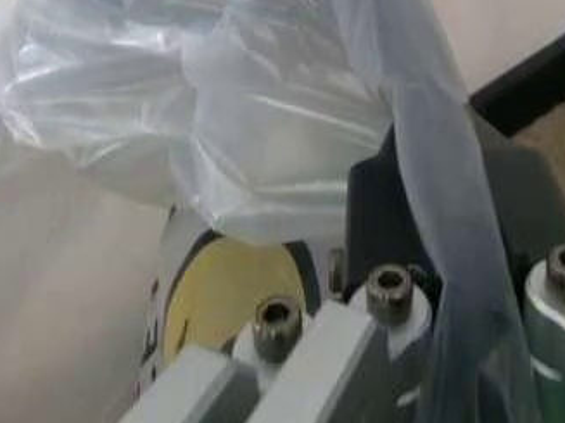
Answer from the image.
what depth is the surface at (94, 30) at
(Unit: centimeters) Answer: 17.7 cm
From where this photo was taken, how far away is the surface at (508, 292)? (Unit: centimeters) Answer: 9.6 cm
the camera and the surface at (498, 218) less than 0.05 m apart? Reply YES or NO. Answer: NO
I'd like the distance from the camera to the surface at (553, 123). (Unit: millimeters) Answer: 436 mm
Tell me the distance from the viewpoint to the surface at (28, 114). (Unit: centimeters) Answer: 19.0 cm
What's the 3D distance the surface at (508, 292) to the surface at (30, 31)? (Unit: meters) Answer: 0.159 m
